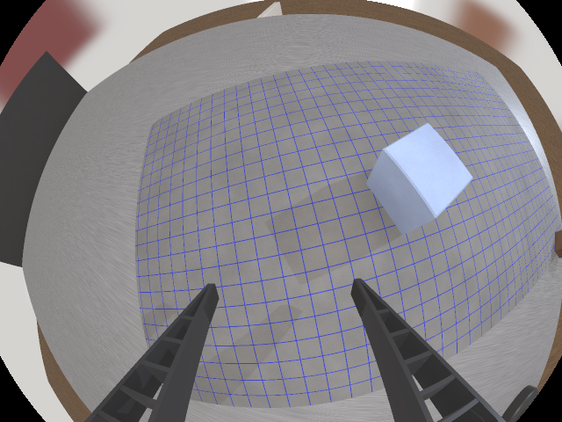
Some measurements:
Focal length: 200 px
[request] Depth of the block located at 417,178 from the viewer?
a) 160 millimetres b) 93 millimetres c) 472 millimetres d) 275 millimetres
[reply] b
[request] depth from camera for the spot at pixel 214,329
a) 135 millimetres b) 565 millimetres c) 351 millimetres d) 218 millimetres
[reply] a
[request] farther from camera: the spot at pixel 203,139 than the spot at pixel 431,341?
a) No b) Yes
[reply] b
